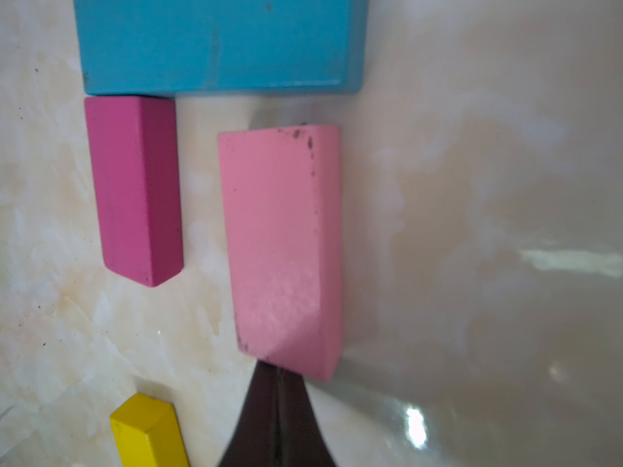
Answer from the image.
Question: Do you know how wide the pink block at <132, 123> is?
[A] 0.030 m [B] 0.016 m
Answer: A

